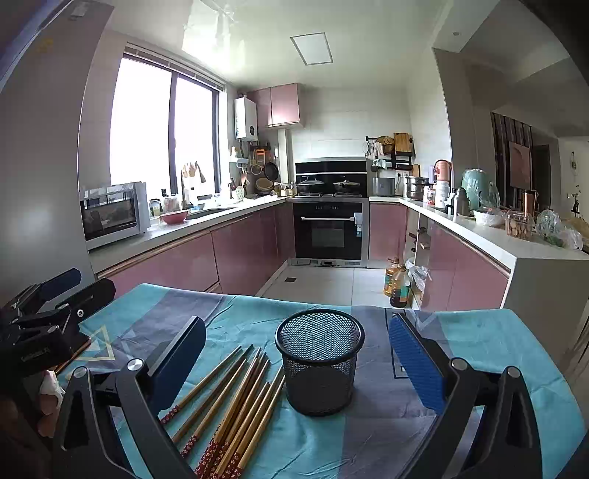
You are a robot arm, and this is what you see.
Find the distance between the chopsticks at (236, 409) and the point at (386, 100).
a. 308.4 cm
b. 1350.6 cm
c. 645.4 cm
a
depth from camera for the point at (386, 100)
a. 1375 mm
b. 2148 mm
b
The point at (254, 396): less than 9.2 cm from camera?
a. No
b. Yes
a
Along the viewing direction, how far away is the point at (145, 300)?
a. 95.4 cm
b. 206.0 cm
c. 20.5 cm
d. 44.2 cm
d
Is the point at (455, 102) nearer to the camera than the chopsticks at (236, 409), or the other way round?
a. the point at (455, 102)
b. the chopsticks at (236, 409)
b
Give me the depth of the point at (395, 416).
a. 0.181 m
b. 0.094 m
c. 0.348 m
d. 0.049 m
a
